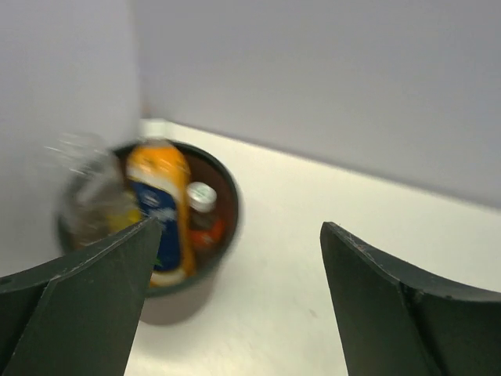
The forward distance from the fingertips along the tool axis to the orange bottle seen at (160,207) is 0.119 metres.
From the end effector fingertips to the small bottle seen at (202,214) it is 0.243 metres.
The TCP must translate sideways to align with the orange bottle seen at (160,207), by 0.094 metres left.
